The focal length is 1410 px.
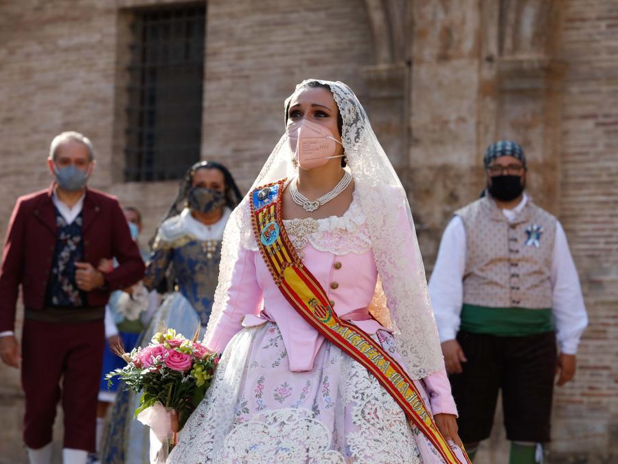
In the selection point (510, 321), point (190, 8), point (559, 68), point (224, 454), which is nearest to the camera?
point (224, 454)

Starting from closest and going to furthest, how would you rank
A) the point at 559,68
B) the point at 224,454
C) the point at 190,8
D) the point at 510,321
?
the point at 224,454 < the point at 510,321 < the point at 559,68 < the point at 190,8

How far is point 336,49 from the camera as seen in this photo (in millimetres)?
11935

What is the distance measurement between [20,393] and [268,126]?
3.46 meters

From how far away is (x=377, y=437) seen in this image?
484cm

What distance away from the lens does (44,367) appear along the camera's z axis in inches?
307

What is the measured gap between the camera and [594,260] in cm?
1067

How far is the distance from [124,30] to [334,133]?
27.0 feet

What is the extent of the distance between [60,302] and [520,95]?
447 cm

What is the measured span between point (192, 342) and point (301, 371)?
496mm

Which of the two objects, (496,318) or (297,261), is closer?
(297,261)

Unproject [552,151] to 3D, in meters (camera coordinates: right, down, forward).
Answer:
(1.87, -0.62, 10.79)

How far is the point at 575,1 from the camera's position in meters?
10.9

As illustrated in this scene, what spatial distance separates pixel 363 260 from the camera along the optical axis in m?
5.25

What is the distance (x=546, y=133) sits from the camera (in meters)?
10.8

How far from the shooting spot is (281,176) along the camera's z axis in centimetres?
566

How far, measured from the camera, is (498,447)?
34.8ft

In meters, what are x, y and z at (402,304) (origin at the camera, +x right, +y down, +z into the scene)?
(0.35, 0.27, 5.21)

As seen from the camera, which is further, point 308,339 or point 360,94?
point 360,94

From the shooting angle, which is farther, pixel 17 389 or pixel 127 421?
pixel 17 389

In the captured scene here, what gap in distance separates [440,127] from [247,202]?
5.62 meters

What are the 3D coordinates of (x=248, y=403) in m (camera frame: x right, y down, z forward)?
(-0.21, 0.60, 4.99)

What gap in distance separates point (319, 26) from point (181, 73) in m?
1.63
